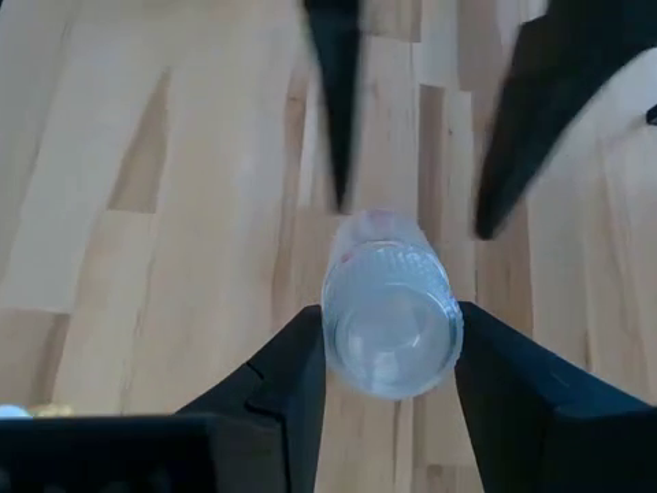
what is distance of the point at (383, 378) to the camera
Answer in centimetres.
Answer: Estimated at 9.2 centimetres.
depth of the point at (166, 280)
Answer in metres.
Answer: Roughly 0.291 metres.
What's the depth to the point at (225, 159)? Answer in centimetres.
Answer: Close to 31.8 centimetres.
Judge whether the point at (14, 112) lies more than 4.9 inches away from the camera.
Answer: yep
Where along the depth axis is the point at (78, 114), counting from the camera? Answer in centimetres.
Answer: Around 31.4 centimetres.
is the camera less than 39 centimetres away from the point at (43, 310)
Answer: yep
